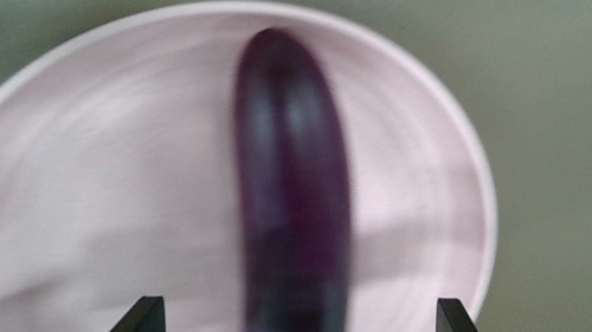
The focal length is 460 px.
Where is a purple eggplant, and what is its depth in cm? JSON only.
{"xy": [289, 141], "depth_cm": 14.6}
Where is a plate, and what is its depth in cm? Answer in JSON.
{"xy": [92, 171], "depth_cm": 15.1}
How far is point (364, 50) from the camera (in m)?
0.16
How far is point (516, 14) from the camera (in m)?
0.19
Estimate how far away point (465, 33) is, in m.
0.19
